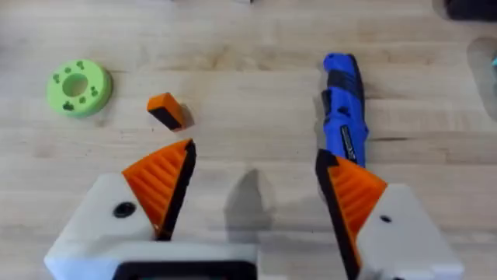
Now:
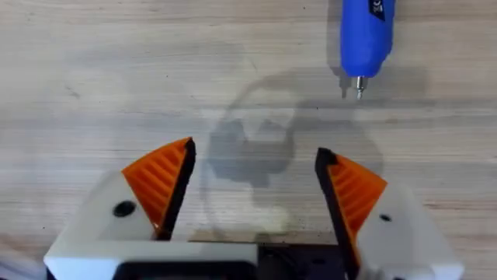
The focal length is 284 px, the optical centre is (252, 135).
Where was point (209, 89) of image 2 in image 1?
[220, 214]
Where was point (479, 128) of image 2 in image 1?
[457, 255]
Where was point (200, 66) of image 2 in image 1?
[215, 194]
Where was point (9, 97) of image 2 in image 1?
[51, 215]
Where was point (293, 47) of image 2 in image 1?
[291, 181]
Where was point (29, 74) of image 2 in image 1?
[73, 196]
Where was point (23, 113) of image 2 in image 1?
[58, 230]
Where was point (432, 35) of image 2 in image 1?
[399, 175]
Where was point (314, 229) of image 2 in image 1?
out of view
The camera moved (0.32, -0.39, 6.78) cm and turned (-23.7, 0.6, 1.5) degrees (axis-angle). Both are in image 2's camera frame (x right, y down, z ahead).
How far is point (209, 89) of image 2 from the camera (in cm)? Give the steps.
Same point in image 1: (220, 214)
Lens distortion: small
Corrected for the turn = (220, 214) rotated by (23.7, -0.6, -1.5) degrees = (218, 95)
Shift in x = 218 - 209 = 9 px, too small to triangulate
Estimated depth ≈ 30.7 cm
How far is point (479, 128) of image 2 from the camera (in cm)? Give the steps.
Same point in image 1: (457, 255)
Lens distortion: small
Corrected for the turn = (457, 255) rotated by (23.7, -0.6, -1.5) degrees = (439, 126)
Shift in x = 439 - 479 = -40 px
Pixels from centre = 439 - 252 = 187 px
Depth = (focal length · move right - pixels from centre · move ahead) / shift = (284 · 0.32 - 187 · 6.78) / (-40) = (90.88 - 1267.86) / (-40) = -1176.98 / (-40) = 29.4 cm
